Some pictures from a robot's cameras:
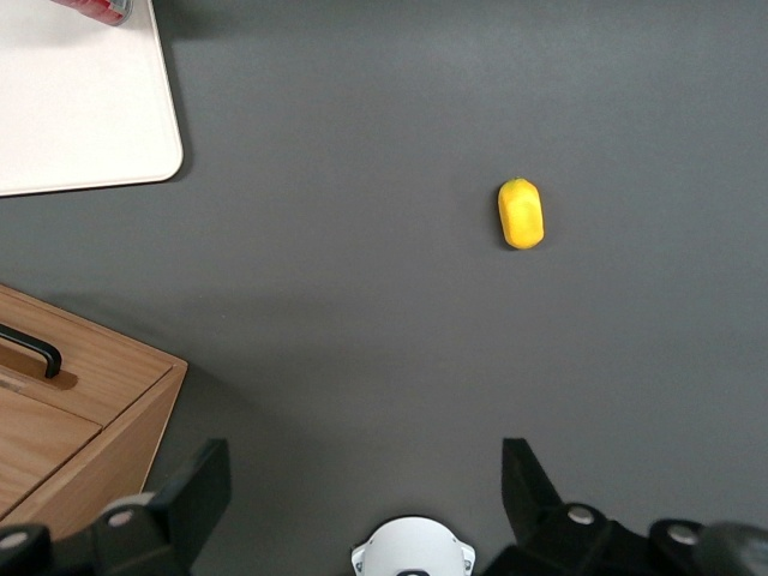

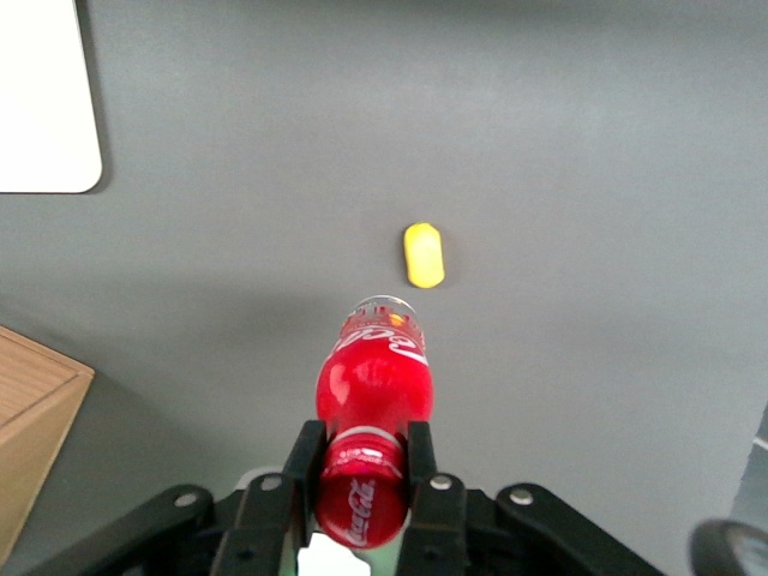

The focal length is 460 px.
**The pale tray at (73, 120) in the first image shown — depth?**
around 0.530m

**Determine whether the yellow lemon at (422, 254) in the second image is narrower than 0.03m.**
no

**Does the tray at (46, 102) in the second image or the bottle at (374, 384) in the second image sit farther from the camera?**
the tray

